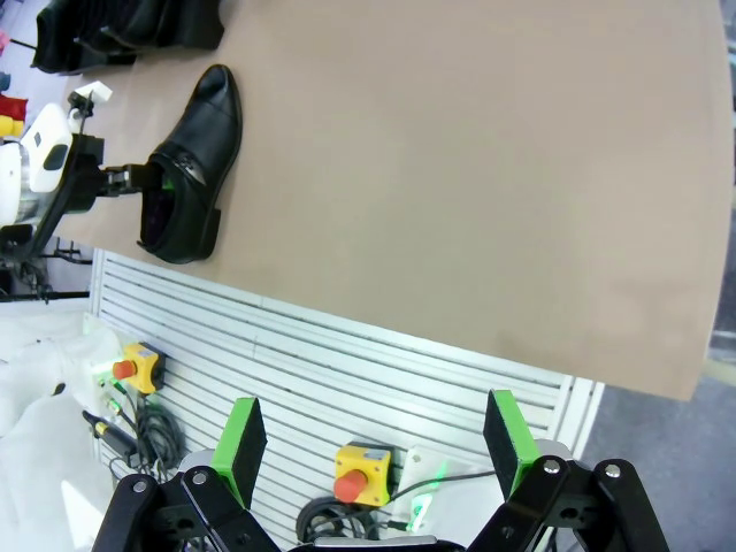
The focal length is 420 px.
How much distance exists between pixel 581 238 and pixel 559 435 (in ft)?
0.947

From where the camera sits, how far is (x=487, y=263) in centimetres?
40.9

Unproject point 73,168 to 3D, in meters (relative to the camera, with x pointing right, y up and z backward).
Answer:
(-0.309, 0.122, -0.350)

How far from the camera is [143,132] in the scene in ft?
1.939

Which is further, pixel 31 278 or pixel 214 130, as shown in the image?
pixel 31 278

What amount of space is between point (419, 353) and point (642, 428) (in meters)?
1.009

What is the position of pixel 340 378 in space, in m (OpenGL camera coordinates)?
(-0.041, -0.143, -0.625)

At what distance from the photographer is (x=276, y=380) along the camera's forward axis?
669 mm

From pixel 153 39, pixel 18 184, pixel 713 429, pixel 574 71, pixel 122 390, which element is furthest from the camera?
pixel 713 429

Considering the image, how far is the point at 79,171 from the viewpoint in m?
0.366

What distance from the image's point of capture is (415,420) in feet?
1.913

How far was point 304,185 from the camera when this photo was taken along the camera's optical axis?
1.579 feet

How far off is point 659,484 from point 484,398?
1081 mm

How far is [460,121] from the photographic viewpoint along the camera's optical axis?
1.350 ft

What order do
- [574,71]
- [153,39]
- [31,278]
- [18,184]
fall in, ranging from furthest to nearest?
[31,278], [153,39], [574,71], [18,184]

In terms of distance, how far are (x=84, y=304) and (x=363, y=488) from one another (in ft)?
3.194

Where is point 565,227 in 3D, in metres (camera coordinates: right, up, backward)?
(0.194, 0.056, -0.378)

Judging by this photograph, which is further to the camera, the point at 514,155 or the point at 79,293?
the point at 79,293

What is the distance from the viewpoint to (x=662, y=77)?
32.4 centimetres

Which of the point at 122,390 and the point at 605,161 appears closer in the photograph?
the point at 605,161

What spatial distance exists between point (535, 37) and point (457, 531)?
0.571 meters

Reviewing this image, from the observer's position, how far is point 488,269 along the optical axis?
16.09 inches

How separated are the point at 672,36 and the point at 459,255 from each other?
0.362 meters
